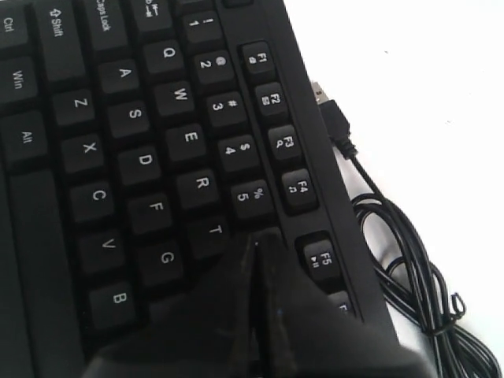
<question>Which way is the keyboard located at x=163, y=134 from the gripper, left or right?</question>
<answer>My answer: left.</answer>
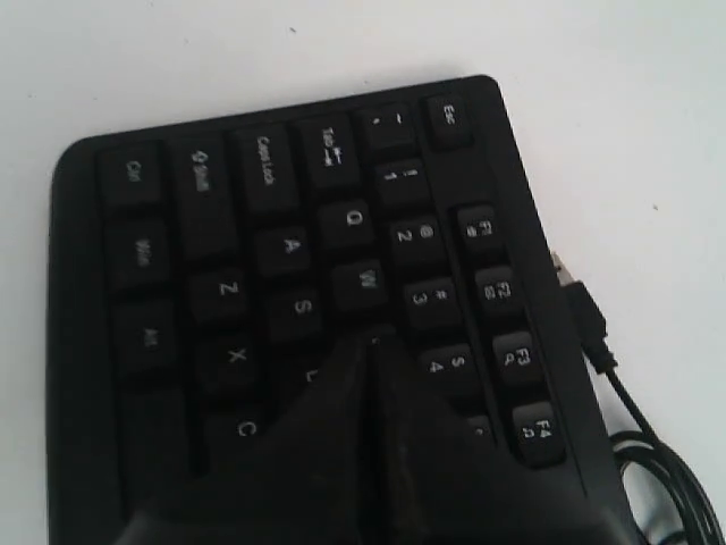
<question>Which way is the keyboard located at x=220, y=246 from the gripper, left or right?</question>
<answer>My answer: left.</answer>
